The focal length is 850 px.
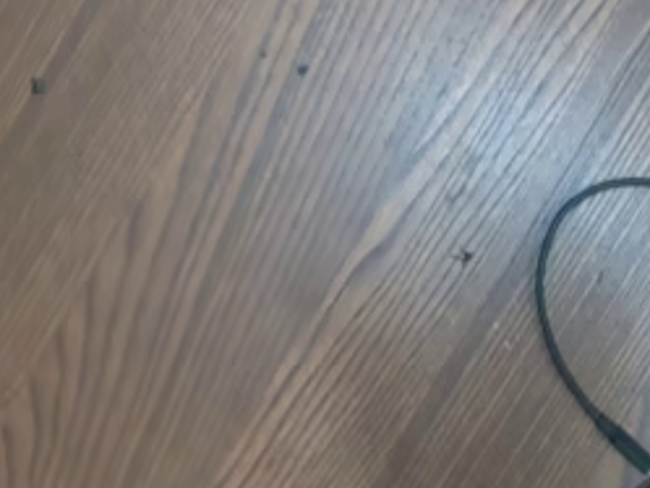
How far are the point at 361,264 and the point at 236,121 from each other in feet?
0.349

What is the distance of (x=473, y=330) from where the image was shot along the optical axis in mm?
442

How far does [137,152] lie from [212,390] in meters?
0.139

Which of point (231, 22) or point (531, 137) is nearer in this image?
point (531, 137)

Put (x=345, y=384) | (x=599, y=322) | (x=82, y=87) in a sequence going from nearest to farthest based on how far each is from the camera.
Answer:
(x=599, y=322)
(x=345, y=384)
(x=82, y=87)

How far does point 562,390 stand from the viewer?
431 mm

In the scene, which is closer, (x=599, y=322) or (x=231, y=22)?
(x=599, y=322)

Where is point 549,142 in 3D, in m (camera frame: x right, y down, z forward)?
(0.118, -0.053, 0.433)

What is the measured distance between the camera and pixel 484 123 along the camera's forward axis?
0.442 meters

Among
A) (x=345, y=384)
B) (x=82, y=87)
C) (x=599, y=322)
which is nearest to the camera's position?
(x=599, y=322)

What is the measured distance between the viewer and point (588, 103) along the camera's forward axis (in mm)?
429

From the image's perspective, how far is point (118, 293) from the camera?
1.603 ft

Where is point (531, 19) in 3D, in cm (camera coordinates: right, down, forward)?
(11.0, -12.0, 43.6)

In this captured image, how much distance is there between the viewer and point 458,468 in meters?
0.443

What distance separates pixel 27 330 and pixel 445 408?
0.239 m

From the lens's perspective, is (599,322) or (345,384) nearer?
(599,322)

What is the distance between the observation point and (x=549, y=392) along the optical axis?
432 millimetres

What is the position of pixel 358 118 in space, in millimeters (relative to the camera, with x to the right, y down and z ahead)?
(19, -68, 458)

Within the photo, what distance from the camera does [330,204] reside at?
0.461 m

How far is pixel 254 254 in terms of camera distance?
0.470 m

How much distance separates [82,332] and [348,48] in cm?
21.7

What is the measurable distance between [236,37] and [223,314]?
15.3 centimetres

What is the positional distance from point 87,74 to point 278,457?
24.1 cm
